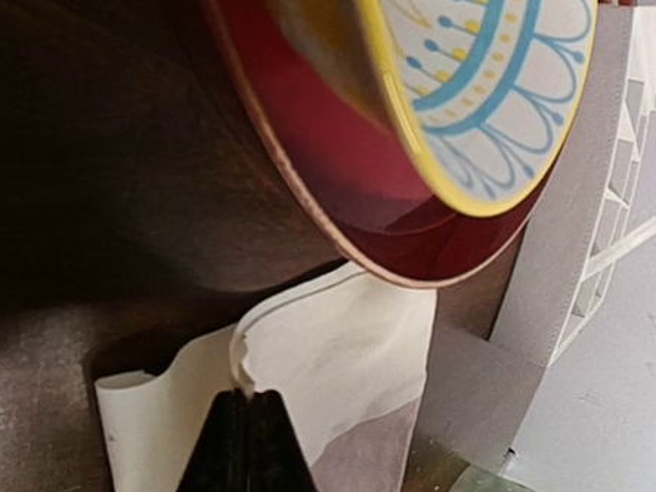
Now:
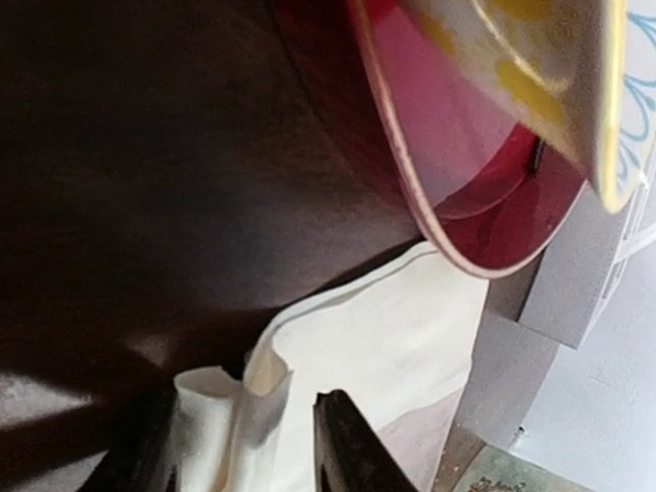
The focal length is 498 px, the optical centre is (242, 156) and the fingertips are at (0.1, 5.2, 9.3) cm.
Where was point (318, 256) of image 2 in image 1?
[248, 265]
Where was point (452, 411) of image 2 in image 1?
[411, 422]
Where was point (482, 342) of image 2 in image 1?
[448, 358]
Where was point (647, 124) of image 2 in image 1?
[551, 138]
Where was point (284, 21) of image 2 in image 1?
[194, 59]
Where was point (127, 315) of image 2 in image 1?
[70, 305]
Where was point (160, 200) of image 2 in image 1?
[95, 208]
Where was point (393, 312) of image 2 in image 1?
[336, 322]
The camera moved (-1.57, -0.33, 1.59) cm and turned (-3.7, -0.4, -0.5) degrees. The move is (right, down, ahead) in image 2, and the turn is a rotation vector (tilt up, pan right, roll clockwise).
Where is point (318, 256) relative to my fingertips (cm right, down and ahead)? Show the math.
Same point in image 1: (248, 265)
Lens distortion: small
Corrected for the turn = (248, 265) rotated by (3.7, 0.4, 0.5) degrees = (251, 232)
Disparity in x = 251 - 318 = -67 px
Pixels from centre = 251 - 242 = 9 px
Depth = (focal length · move right - pixels from centre · move ahead) / disparity = (498 · (-1.57) - 9 · 1.59) / (-67) = (-781.86 - 14.31) / (-67) = -796.17 / (-67) = 11.9 cm
Right of the camera = (x - centre x) · depth / focal length = (318 - 242) · 11.9 / 498 = 1.8 cm
Down from the camera = (y - centre y) · depth / focal length = (256 - 156) · 11.9 / 498 = 2.4 cm
Offset = (right, down, depth) - fingertips = (1.8, 2.4, 11.9) - (0.1, 5.2, 9.3) = (1.7, -2.8, 2.6) cm
Between the fingers? no
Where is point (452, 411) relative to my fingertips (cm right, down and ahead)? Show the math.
Same point in image 1: (411, 422)
Lens distortion: too large to triangulate
Depth by eye ≈ 21.4 cm
Right of the camera ≈ 10.6 cm
Down from the camera ≈ 12.9 cm
Offset = (right, down, depth) - fingertips = (10.6, 12.9, 21.4) - (0.1, 5.2, 9.3) = (10.5, 7.7, 12.1) cm
Between the fingers? no
